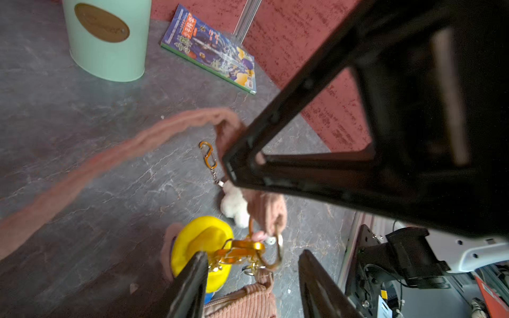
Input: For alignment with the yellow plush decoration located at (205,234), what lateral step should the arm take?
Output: 0.040 metres left
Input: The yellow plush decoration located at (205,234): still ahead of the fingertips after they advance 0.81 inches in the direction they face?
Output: Yep
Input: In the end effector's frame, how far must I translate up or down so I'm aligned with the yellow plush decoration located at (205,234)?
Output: 0.036 metres down
